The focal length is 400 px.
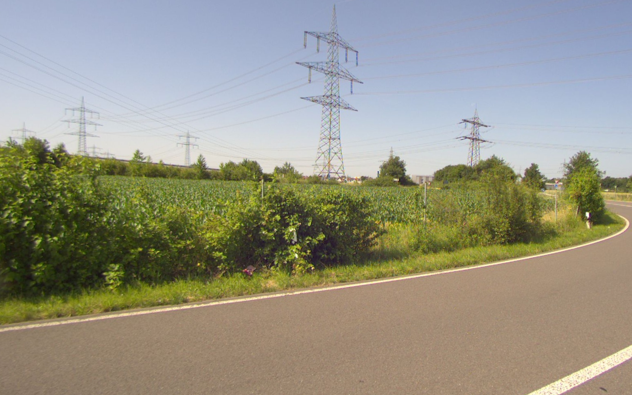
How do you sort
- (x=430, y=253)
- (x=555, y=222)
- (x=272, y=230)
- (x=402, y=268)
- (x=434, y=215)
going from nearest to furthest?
(x=272, y=230) → (x=402, y=268) → (x=430, y=253) → (x=434, y=215) → (x=555, y=222)

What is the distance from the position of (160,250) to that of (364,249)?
4.96m

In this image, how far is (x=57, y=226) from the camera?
6.55m

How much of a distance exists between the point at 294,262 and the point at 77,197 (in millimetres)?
3970

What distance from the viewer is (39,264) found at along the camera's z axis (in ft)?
20.2

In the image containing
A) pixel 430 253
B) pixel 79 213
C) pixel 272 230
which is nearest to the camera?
pixel 79 213

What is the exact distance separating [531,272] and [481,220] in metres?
5.18

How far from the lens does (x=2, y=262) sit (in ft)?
20.4

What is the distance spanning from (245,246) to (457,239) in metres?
7.00

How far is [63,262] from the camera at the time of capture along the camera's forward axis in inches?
259

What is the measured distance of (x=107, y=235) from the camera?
695 centimetres

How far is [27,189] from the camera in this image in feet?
20.5

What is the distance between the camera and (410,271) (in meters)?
8.48

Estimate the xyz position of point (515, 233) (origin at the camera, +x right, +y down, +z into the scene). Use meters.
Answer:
(7.00, 1.21, 13.94)

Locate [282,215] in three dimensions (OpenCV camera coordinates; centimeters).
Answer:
(-73, 38, 875)

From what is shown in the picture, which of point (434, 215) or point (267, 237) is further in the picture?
point (434, 215)

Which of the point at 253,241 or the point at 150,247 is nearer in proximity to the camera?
the point at 150,247

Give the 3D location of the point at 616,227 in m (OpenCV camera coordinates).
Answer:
(14.95, 1.42, 19.70)

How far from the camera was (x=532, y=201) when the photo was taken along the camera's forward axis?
1569cm

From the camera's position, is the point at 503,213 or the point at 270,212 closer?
the point at 270,212

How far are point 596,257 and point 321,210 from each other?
7596 mm

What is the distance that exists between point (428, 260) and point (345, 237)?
201cm

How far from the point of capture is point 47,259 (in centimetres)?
664
